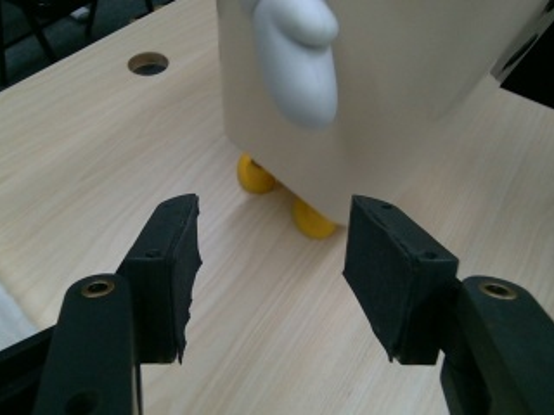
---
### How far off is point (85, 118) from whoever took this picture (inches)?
14.7 inches.

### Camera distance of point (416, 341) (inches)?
3.1 inches.

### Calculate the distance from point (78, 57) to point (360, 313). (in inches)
16.9 inches.

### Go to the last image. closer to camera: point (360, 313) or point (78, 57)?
Point (360, 313).

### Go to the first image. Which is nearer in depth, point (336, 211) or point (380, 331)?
Point (380, 331).

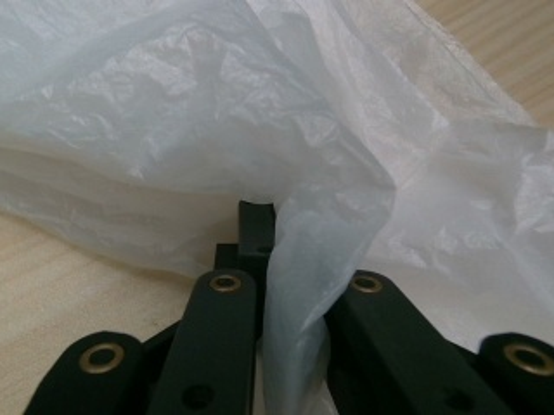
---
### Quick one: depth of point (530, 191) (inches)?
4.1 inches.

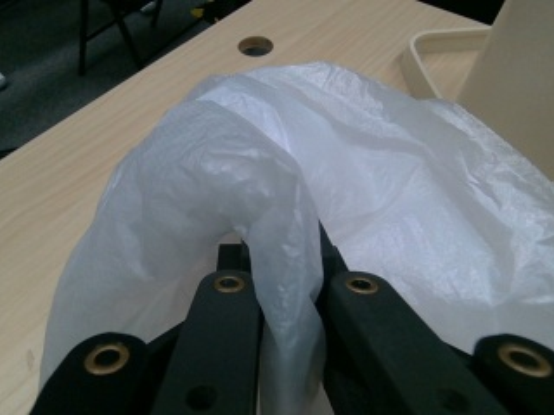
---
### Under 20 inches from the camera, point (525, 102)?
Yes.

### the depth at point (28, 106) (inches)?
52.5 inches.

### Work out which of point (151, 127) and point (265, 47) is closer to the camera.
Point (151, 127).

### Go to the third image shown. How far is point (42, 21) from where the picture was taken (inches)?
64.8 inches.

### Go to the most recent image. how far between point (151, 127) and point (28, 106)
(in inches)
48.9 inches.

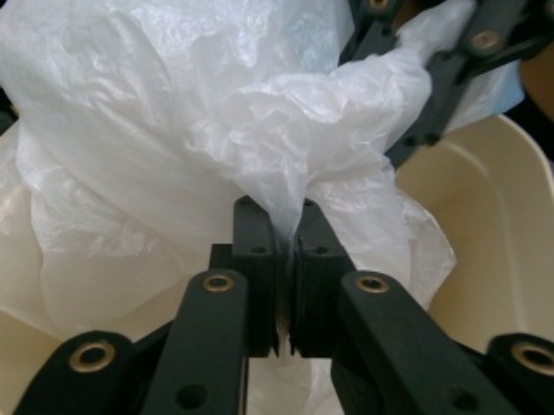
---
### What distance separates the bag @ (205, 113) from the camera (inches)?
3.7 inches.

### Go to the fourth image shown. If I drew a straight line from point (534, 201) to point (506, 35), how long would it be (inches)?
2.4 inches.

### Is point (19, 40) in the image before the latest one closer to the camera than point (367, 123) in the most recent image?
No.

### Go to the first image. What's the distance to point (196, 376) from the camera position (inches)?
9.8 inches.

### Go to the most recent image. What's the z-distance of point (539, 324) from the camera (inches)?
4.4 inches.

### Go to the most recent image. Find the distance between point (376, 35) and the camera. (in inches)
5.7 inches.

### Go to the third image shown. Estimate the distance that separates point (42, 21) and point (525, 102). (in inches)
80.0 inches.

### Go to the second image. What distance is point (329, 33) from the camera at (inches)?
5.3 inches.

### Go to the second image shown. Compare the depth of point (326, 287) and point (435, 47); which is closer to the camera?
Point (326, 287).

